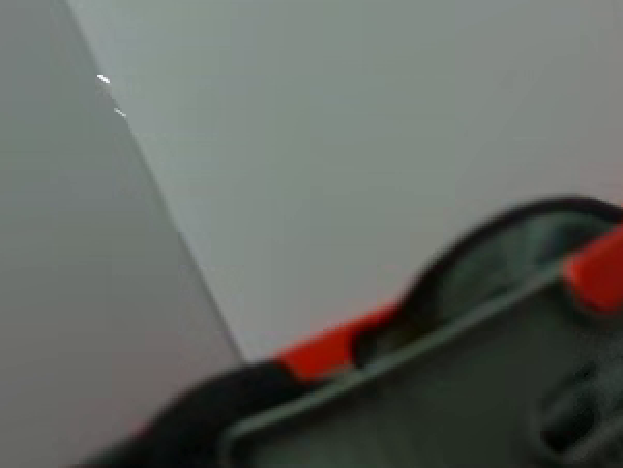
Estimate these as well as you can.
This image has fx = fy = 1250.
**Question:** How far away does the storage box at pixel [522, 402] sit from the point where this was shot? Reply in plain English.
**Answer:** The camera depth at the storage box at pixel [522, 402] is 49.2 centimeters.

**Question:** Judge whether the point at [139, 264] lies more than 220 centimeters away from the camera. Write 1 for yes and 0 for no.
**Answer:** 0

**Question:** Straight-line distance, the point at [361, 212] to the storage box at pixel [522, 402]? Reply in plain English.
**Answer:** The actual distance between the point at [361, 212] and the storage box at pixel [522, 402] is close to 30.9 centimeters.

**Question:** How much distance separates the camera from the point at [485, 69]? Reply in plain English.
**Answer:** The z-distance from the camera to the point at [485, 69] is 69.0 centimeters.

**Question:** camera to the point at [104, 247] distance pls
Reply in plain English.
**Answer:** The image puts the point at [104, 247] at a depth of 88.7 centimeters.

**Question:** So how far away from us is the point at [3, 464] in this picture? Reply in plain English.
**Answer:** From the lens, the point at [3, 464] is about 81.0 centimeters away.

